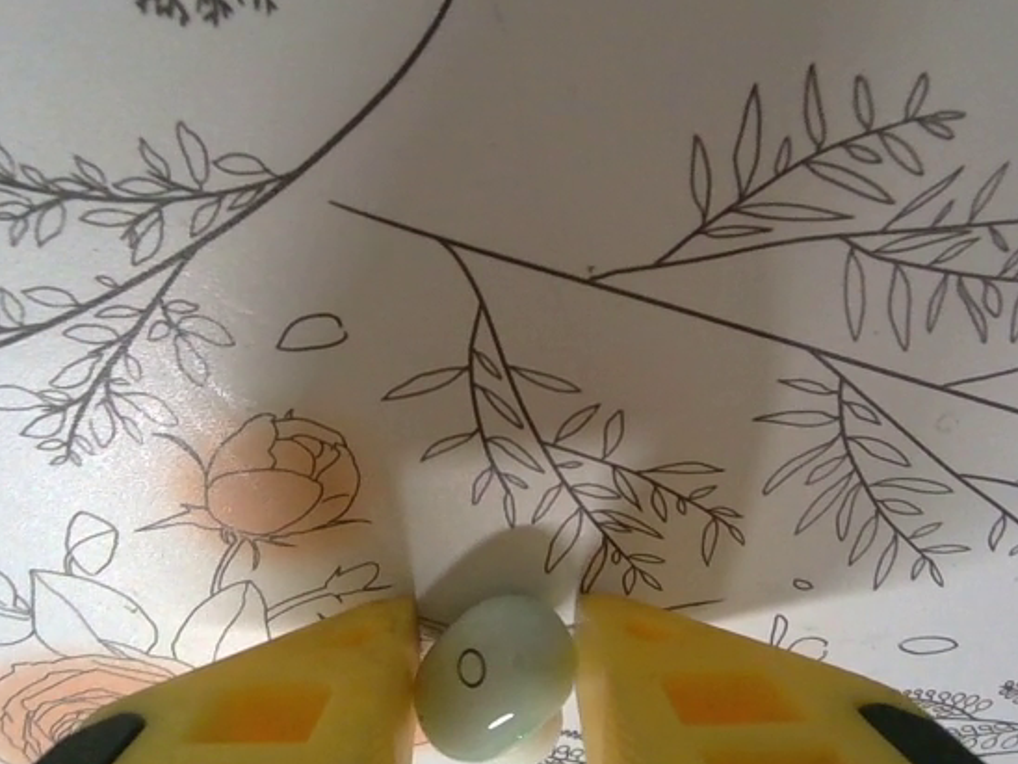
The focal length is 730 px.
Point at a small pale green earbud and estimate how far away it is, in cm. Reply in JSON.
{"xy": [493, 688], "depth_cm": 8.4}
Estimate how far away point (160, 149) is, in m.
0.061
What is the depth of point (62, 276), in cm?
6.6
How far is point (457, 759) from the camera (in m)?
0.088
